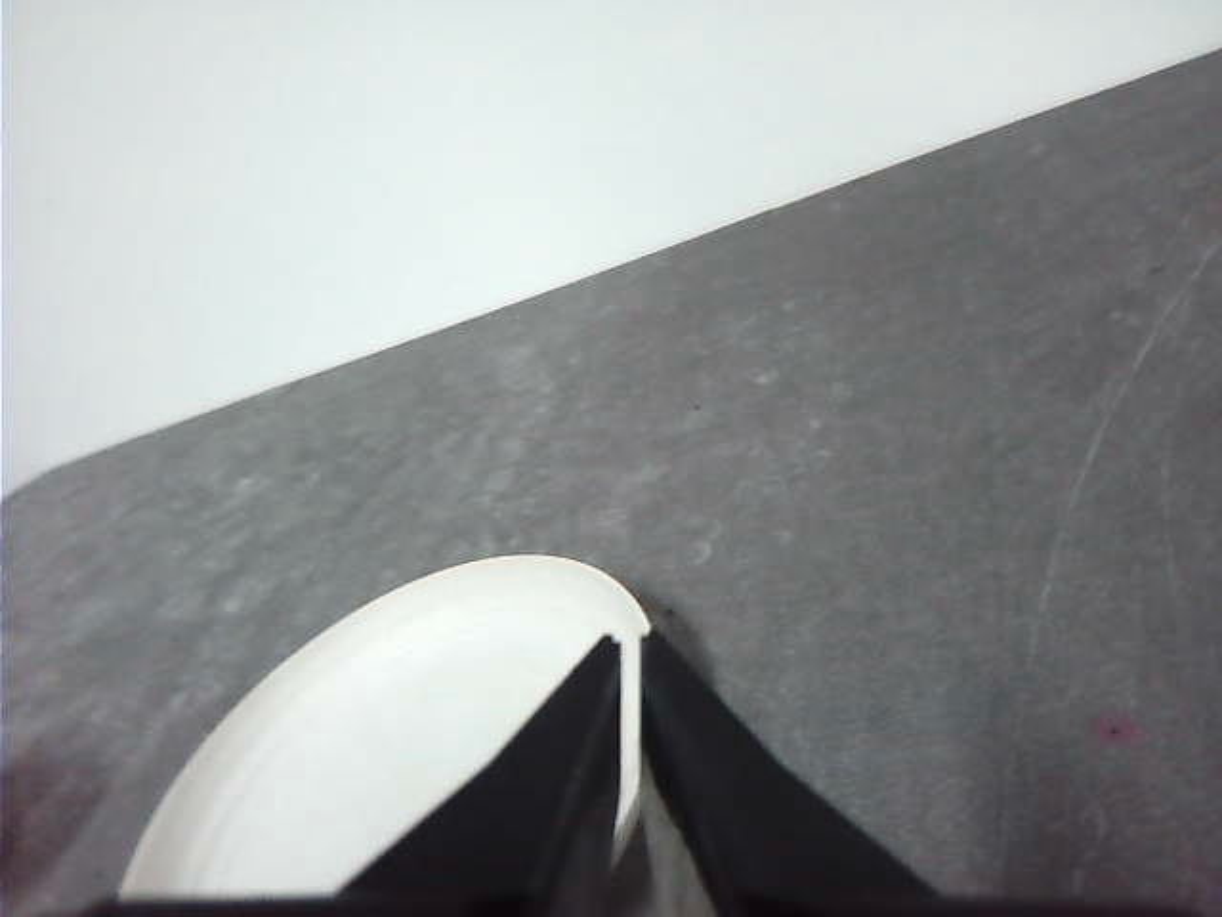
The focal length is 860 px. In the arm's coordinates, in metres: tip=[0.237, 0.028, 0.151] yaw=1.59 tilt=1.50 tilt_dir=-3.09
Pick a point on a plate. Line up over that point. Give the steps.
Plate: at (380, 747)
Going straight down, the gripper lands: below the image
Gap right in the image ≈ -0.156 m
Gap up in the image ≈ 0.150 m
Image right, in the arm's axes = (cos(yaw), sin(yaw)) = (cos(1.59), sin(1.59)) = (-0.019, 1.000)
Image up, in the arm's axes = (-sin(yaw), cos(yaw)) = (-1.000, -0.019)
Move = gap right × image right + gap up × image up = -0.156 × (-0.019, 1.000) + 0.150 × (-1.000, -0.019) = (-0.147, -0.159) m
Goal = tip + move = (0.237, 0.028) + (-0.147, -0.159) = (0.090, -0.131) m
Distance to move = √((-0.147)² + (-0.159)²) = 0.217 m
Lined up before moving (within 0.02 m)? 0.217 ≥ 0.02, so no
